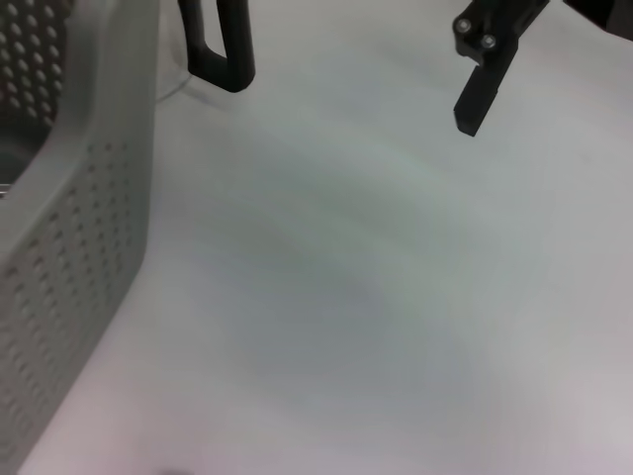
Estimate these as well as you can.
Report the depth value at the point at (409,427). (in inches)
11.9 inches
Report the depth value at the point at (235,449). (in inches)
10.9 inches
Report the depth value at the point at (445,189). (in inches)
15.3 inches
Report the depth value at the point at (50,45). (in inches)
10.4 inches
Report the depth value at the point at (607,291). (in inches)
14.8 inches
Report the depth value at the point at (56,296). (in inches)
8.2 inches
